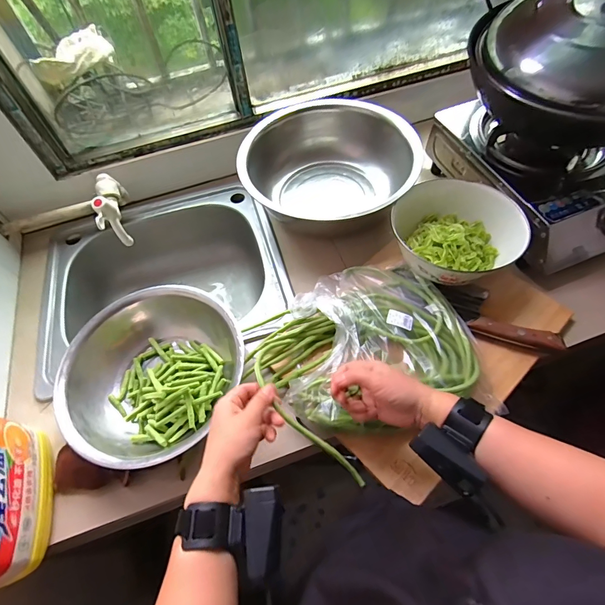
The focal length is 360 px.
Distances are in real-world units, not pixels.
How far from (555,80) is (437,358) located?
441 millimetres

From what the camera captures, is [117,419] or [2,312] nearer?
[117,419]

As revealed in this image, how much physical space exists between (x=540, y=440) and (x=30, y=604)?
0.85 m

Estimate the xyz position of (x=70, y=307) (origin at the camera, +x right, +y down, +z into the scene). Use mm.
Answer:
(-434, 9, 676)

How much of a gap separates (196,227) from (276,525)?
2.209 ft

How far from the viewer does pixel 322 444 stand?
42.9 cm

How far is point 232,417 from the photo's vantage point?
384 millimetres

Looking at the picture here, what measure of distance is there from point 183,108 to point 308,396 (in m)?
0.68

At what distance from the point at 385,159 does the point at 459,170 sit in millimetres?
144

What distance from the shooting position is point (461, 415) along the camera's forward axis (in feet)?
1.23

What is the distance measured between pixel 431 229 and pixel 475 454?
14.38 inches

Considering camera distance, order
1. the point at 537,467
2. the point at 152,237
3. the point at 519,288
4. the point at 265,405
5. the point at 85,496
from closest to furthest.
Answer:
the point at 537,467
the point at 265,405
the point at 85,496
the point at 519,288
the point at 152,237

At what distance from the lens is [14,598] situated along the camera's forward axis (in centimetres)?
60.7

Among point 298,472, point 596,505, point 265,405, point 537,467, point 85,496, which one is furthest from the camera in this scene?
point 298,472

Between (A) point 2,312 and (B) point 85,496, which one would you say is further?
(A) point 2,312

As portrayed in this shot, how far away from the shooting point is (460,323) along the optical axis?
1.800 ft

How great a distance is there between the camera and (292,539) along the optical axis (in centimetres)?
112.5

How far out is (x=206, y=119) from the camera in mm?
753

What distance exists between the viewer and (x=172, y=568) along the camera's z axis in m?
0.31

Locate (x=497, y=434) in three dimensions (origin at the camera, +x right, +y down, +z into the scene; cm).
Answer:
(19.5, 13.2, 36.1)

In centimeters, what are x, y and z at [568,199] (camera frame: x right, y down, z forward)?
(42.4, -16.5, 57.7)

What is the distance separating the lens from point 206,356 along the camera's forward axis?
1.832 ft

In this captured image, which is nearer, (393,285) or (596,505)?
(596,505)
